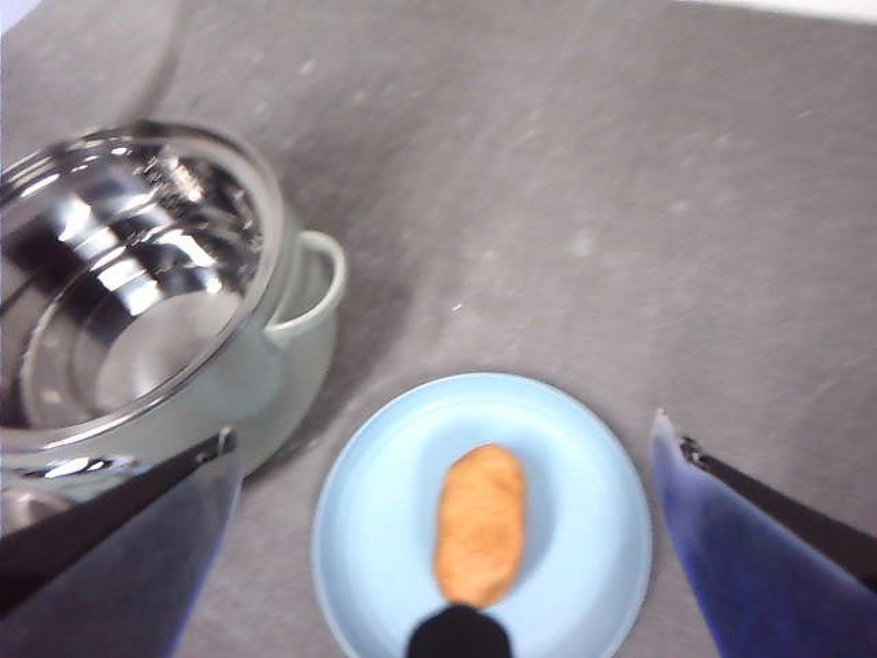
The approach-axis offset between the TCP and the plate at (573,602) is 16.3 cm.
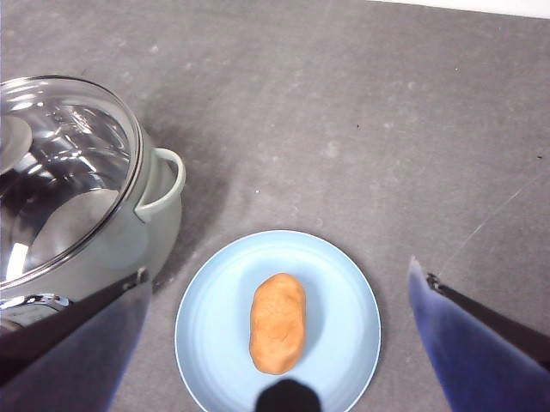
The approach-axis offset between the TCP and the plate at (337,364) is 17.6 cm.
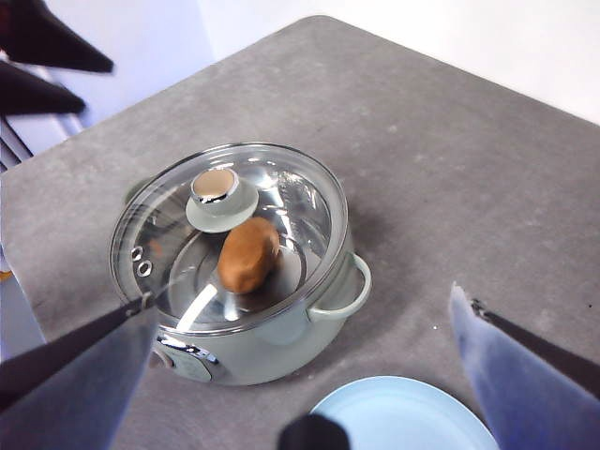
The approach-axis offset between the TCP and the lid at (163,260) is 30.4 cm.
